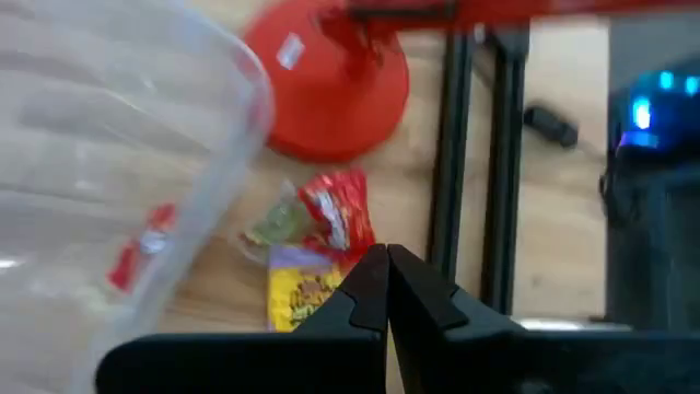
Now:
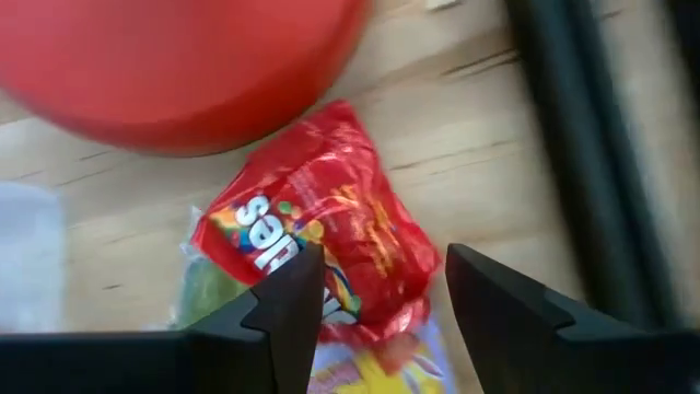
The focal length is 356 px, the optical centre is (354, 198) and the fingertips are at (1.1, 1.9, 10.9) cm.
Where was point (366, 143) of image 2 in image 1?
[365, 187]
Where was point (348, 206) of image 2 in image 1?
[355, 207]
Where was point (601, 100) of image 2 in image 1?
[453, 208]
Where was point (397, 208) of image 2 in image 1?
[368, 215]
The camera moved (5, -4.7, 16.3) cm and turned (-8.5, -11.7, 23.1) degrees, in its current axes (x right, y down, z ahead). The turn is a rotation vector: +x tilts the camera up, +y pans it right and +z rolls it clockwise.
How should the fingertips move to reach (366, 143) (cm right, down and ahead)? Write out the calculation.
Same point in image 1: (365, 187)
Lens distortion: small
Without the rotation = (365, 187) rotated by (8.5, 11.7, -23.1) degrees = (422, 115)
Parallax in x = 422 - 366 = 56 px
Pixels from centre = 422 - 354 = 68 px
Depth = (focal length * move right - pixels from centre * move ahead) / parallax = (356 * 5 - 68 * 16.3) / 56 = (1780 - 1108.4) / 56 = 671.6 / 56 = 12.0 cm
Right of the camera = (x - centre x) * depth / focal length = (366 - 354) * 12.0 / 356 = 0.4 cm
Down from the camera = (y - centre y) * depth / focal length = (143 - 198) * 12.0 / 356 = -1.9 cm
Offset = (right, down, depth) - fingertips = (0.4, -1.9, 12.0) - (1.1, 1.9, 10.9) = (-0.7, -3.8, 1.1) cm
Is that point where the fingertips would close? no
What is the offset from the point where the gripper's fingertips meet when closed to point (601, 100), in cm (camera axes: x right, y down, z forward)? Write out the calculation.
Same point in image 1: (453, 208)
Lens distortion: small
Without the rotation = (453, 208) rotated by (8.5, 11.7, -23.1) degrees = (522, 96)
Parallax in x = 522 - 601 = -79 px
Pixels from centre = 522 - 354 = 168 px
Depth = (focal length * move right - pixels from centre * move ahead) / parallax = (356 * 5 - 168 * 16.3) / (-79) = (1780 - 2738.4) / (-79) = -958.4 / (-79) = 12.1 cm
Right of the camera = (x - centre x) * depth / focal length = (601 - 354) * 12.1 / 356 = 8.4 cm
Down from the camera = (y - centre y) * depth / focal length = (100 - 198) * 12.1 / 356 = -3.3 cm
Offset = (right, down, depth) - fingertips = (8.4, -3.3, 12.1) - (1.1, 1.9, 10.9) = (7.3, -5.2, 1.2) cm
Is that point where the fingertips would close? no
